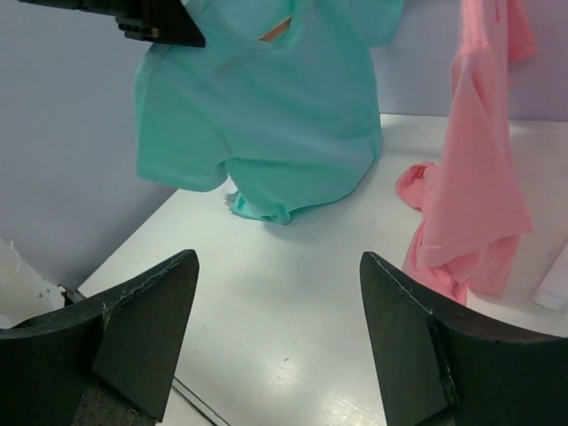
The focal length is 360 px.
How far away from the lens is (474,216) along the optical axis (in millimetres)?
310

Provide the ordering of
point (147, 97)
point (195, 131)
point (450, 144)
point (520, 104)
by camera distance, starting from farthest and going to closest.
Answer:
point (520, 104) > point (195, 131) > point (147, 97) > point (450, 144)

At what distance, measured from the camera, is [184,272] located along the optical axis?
13.2cm

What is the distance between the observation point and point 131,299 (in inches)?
3.61

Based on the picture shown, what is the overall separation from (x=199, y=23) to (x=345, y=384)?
49.9cm

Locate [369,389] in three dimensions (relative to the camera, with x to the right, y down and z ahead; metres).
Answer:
(0.105, 0.217, 0.440)

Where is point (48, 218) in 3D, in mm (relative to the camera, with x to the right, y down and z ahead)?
(-517, 11, 796)

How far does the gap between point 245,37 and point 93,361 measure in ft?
1.67

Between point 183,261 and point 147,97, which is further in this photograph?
point 147,97

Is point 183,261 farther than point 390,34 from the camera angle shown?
No

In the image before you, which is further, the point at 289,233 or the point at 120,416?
the point at 289,233

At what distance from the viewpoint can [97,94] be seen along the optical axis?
0.82m

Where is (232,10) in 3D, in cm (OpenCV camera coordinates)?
(-6.9, -27.4, 48.8)

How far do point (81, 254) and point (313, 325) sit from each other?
2.051 feet

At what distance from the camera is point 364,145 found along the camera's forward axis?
712 mm

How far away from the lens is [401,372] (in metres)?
0.09

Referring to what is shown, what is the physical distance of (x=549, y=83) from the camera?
0.60m

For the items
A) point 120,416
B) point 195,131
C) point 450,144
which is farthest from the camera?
point 195,131

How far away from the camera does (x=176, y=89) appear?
1.579 ft

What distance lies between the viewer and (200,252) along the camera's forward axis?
745 mm

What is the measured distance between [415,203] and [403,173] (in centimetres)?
8.8

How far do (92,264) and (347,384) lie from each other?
0.70m

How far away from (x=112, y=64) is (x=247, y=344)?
2.288ft
